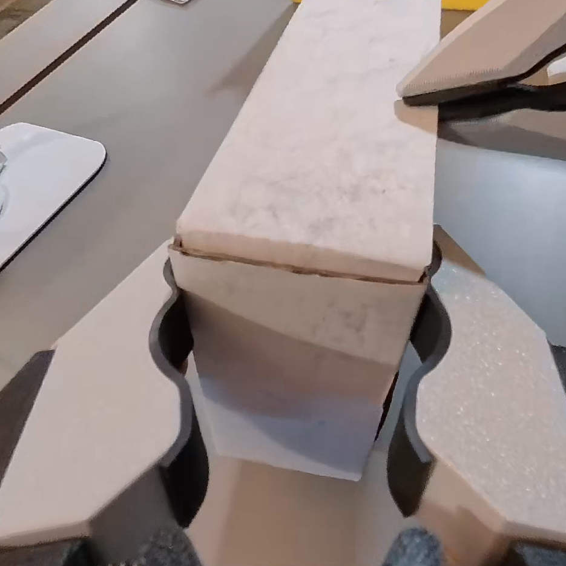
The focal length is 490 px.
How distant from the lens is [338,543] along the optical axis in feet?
0.61

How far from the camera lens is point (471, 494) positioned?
0.07 meters

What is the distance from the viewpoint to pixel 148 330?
3.77 inches

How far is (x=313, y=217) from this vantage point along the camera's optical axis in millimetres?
99

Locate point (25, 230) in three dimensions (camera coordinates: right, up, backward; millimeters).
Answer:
(-187, 40, -364)

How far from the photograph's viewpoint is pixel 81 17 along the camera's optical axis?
59.5cm

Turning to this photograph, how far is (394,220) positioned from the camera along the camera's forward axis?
9.8 centimetres

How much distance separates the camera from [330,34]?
149 millimetres

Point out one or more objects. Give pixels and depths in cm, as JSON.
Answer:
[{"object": "mailer box", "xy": [316, 141], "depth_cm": 11.5}, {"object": "grey desk", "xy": [109, 91], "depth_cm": 46.3}]

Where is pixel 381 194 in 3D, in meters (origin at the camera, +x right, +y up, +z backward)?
(0.021, 0.019, -0.103)

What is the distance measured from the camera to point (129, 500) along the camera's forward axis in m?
0.07
